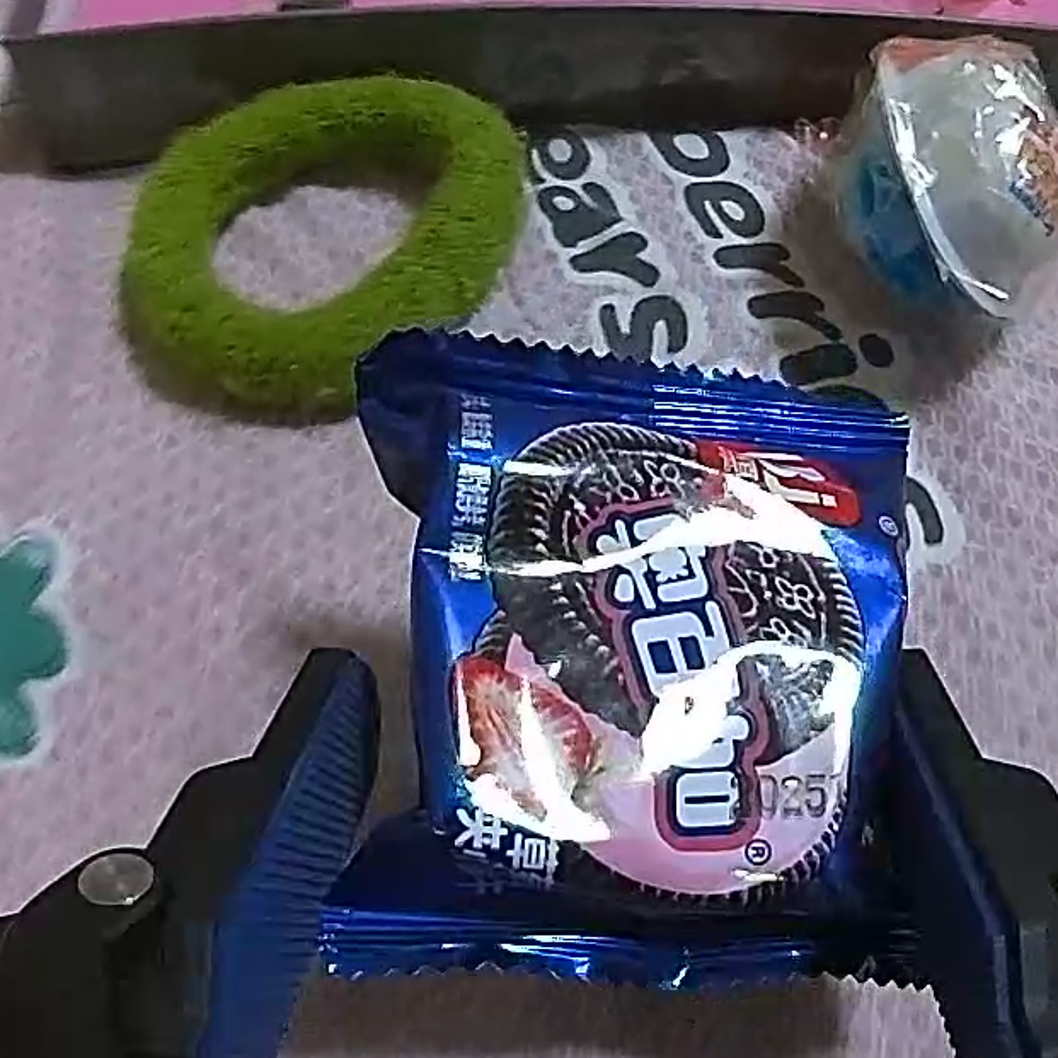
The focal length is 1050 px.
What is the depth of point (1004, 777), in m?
0.093
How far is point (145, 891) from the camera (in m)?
0.071
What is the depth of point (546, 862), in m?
0.092
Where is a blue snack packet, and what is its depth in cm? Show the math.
Pixel: (658, 566)
Endpoints: (413, 653), (892, 669)
Apparent span = sqrt((892 - 413)^2 + (669 - 653)^2) = 479 px
True span: about 5.0 cm
Depth = focal length * true span / apparent span = 1050 * 5.0 / 479 = 11.0 cm
